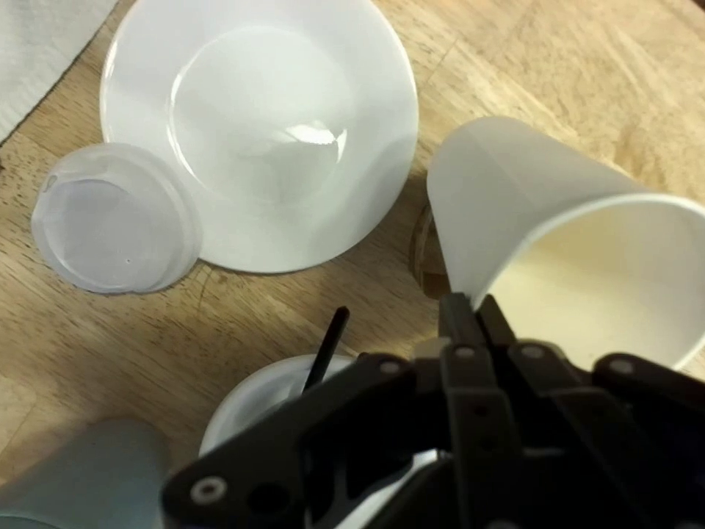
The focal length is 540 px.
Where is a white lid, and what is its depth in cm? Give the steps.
Position in the image: (115, 215)
Edges: (31, 218), (197, 218)
Size in the image = 197 − 31 = 166 px
Actual size ≈ 8.6 cm
Depth = focal length × actual size ÷ size in the image = 540 × 8.6 ÷ 166 = 28.0 cm
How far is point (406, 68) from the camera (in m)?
0.302
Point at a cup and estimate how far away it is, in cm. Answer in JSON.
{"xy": [601, 258], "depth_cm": 22.2}
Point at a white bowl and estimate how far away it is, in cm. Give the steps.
Position in the image: (259, 87)
Edges: (103, 136), (416, 136)
Size in the image = 416 − 103 = 313 px
Actual size ≈ 17.4 cm
Depth = focal length × actual size ÷ size in the image = 540 × 17.4 ÷ 313 = 30.0 cm
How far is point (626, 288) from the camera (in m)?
0.212
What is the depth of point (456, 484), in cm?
8.1
